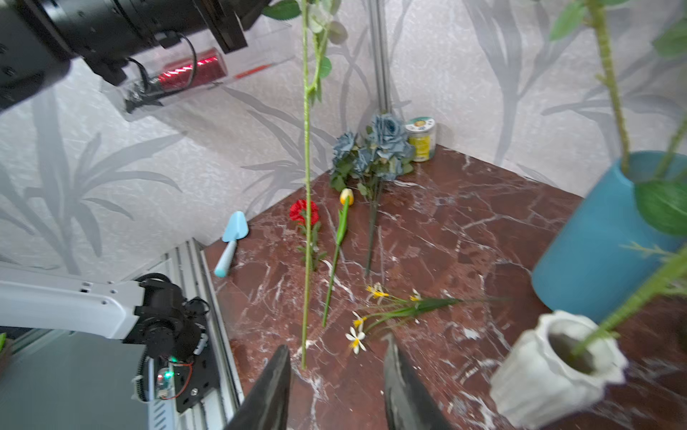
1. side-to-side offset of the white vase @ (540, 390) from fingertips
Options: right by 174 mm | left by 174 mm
right by 174 mm
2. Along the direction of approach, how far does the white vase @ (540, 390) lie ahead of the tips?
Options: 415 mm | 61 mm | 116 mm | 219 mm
61 mm
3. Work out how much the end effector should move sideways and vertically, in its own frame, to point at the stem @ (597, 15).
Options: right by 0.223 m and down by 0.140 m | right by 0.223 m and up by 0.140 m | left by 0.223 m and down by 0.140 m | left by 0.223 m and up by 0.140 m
right by 0.223 m and up by 0.140 m
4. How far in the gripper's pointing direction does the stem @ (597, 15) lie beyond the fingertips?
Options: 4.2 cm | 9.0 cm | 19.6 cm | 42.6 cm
19.6 cm
